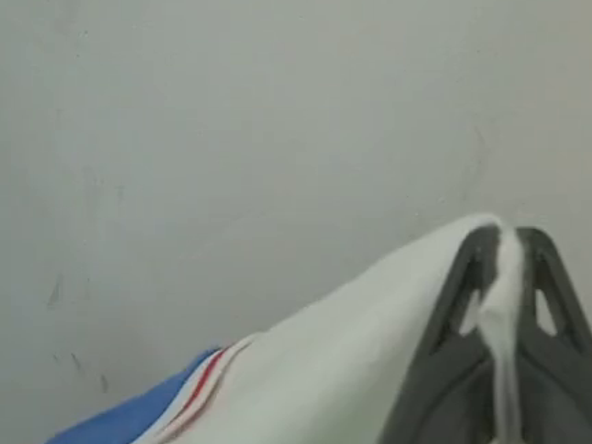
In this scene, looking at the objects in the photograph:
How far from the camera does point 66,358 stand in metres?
0.53

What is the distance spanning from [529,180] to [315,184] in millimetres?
131

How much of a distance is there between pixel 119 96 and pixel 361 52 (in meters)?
0.14

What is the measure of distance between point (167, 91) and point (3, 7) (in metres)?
0.10

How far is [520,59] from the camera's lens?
371 millimetres

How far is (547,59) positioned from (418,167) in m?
0.10

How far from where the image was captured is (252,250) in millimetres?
462

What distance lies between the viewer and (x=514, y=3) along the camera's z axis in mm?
360

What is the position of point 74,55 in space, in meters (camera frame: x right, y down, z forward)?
(-0.122, -0.096, 0.434)

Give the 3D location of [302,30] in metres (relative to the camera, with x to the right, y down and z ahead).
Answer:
(0.002, -0.108, 0.396)

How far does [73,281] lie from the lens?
50.0cm

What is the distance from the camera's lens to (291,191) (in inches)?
17.29

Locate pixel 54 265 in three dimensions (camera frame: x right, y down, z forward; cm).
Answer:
(-14.7, 2.5, 49.8)

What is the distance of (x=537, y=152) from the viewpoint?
15.39 inches

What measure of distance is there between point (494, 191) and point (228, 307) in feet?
0.63

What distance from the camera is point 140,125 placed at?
17.44 inches

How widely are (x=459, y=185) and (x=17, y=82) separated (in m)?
0.26

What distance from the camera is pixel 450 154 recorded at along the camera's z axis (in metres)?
0.41
